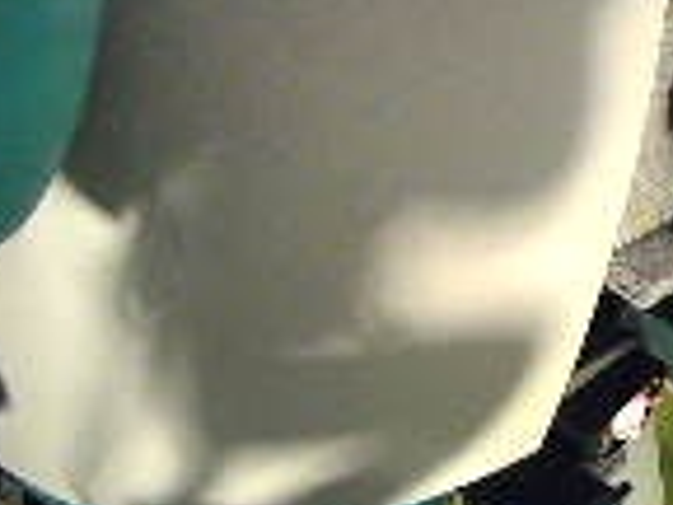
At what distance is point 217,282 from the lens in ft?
0.523

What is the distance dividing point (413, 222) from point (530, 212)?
2.70 inches

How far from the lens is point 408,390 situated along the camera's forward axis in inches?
8.61

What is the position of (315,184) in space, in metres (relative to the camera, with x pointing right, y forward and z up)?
(-0.009, 0.144, 0.026)

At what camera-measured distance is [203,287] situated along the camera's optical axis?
6.30 inches

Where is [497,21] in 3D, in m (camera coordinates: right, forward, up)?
(0.063, 0.115, 0.096)

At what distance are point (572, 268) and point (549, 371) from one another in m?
0.102

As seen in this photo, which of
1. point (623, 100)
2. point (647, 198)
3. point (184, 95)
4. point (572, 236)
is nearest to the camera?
point (184, 95)

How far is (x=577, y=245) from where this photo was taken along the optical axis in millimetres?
192

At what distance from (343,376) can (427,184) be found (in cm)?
11.4

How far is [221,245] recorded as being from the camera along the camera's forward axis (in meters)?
0.151

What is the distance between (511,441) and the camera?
11.77 inches

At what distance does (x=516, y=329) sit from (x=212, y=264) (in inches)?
7.04

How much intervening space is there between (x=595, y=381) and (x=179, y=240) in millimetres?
1136

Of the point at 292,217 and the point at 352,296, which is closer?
the point at 292,217

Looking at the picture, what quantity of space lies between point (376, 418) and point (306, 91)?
0.193m

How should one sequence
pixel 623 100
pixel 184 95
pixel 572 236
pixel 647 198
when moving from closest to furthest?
1. pixel 184 95
2. pixel 623 100
3. pixel 572 236
4. pixel 647 198

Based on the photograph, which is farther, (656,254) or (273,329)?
(656,254)

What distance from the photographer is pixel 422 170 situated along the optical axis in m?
0.147

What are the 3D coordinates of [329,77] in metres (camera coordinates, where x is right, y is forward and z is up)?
(-0.006, 0.122, 0.062)

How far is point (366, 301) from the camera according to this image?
0.177 meters

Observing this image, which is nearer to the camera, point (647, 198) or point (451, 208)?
point (451, 208)

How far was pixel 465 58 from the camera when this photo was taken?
0.123 metres
